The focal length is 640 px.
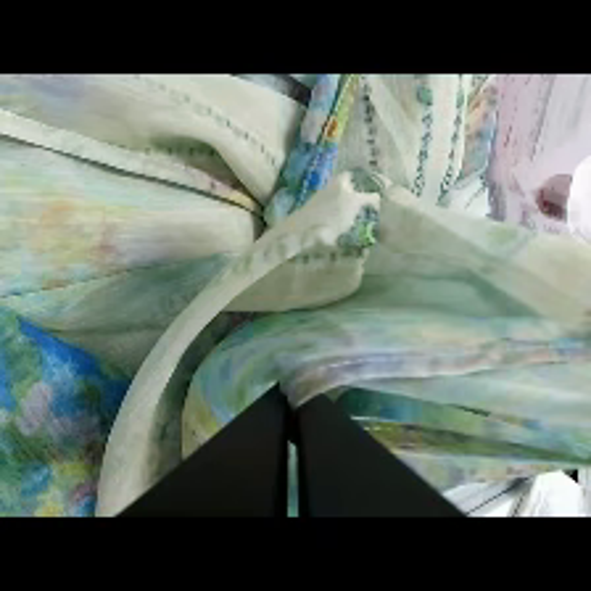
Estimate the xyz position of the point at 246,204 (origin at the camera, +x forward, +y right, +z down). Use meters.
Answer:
(0.286, -0.013, -0.046)

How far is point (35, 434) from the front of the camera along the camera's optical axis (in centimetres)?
21.9

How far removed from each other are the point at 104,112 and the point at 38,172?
35mm

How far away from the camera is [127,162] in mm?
240

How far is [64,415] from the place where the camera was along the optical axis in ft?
0.736

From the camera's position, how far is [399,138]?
31.4 centimetres

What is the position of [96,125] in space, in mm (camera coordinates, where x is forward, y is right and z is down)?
(231, -65, -66)

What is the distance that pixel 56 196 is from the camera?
0.729 feet

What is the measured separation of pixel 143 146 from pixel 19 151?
0.049 meters

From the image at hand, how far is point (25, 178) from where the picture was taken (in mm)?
214

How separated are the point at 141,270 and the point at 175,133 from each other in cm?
5.7

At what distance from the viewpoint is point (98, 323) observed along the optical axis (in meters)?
0.237

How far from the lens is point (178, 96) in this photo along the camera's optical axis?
0.812ft

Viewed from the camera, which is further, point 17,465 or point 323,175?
point 323,175

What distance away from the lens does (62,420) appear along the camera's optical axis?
0.735ft

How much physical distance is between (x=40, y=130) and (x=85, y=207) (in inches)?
1.17

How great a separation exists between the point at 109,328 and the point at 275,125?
118mm

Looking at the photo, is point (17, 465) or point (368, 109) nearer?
point (17, 465)

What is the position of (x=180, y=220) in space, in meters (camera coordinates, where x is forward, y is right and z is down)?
(0.257, -0.038, -0.035)

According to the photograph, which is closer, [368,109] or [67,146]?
[67,146]

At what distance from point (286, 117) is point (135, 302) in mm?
112
